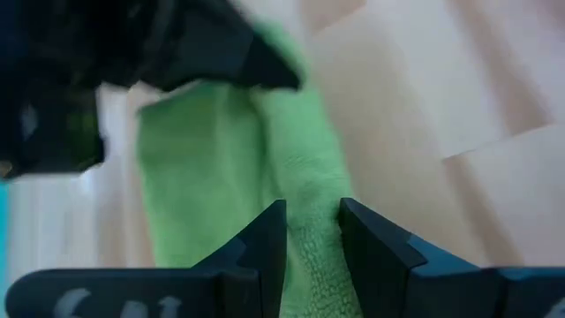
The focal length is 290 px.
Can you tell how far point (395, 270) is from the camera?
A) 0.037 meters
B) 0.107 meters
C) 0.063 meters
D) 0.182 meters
C

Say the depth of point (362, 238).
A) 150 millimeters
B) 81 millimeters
B

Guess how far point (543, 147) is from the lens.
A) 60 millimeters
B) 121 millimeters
B

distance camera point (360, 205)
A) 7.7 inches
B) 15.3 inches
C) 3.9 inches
C

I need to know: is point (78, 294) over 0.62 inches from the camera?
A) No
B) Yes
B

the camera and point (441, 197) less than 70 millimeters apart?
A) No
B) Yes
A

